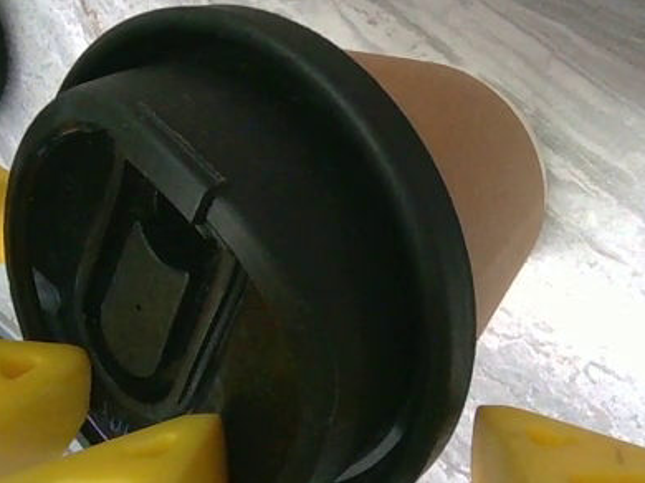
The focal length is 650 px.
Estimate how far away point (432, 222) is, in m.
0.080
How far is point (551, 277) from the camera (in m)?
0.168
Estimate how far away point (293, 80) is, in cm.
8.5
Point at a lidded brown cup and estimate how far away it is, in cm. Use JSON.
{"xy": [260, 263], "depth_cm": 7.3}
